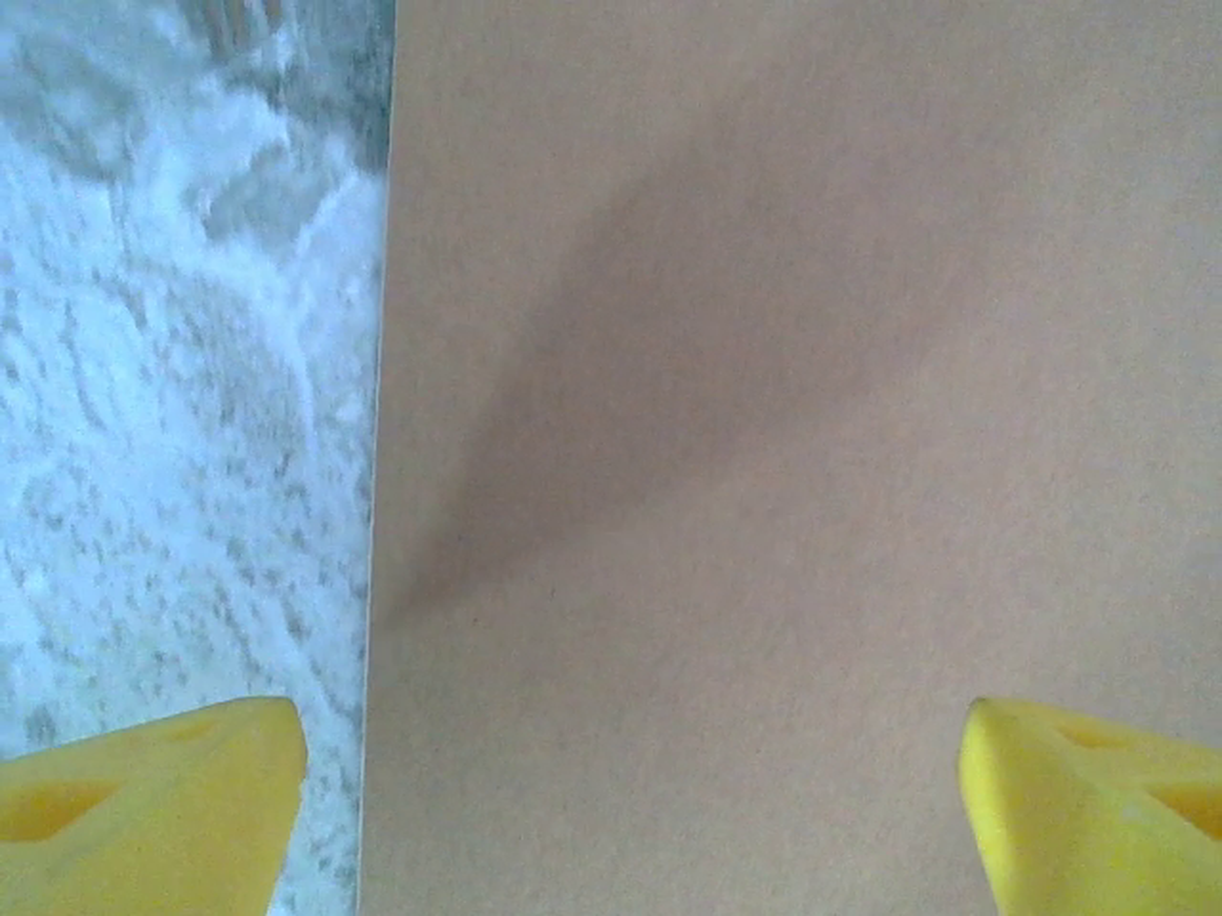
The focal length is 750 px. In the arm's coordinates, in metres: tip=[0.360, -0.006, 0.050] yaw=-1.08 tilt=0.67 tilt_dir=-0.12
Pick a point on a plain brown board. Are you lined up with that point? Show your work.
Plain brown board: pixel (799, 420)
Where the gripper would land if lowered straight down: (549, 689)
Gap right in the image ~ 0.049 m
Gap up in the image ~ 0.047 m
Image right, in the arm's axes = (cos(yaw), sin(yaw)) = (cos(-1.08), sin(-1.08)) = (0.471, -0.882)
Image up, in the arm's axes = (-sin(yaw), cos(yaw)) = (0.882, 0.471)
Move = gap right * image right + gap up * image up = 0.049 * (0.471, -0.882) + 0.047 * (0.882, 0.471) = (0.065, -0.021) m
Goal = tip + move = (0.360, -0.006) + (0.065, -0.021) = (0.425, -0.027) m
Distance to move = sqrt(0.065**2 + (-0.021)**2) = 0.068 m
Lined up (within 0.02 m)? 0.068 >= 0.02, so no
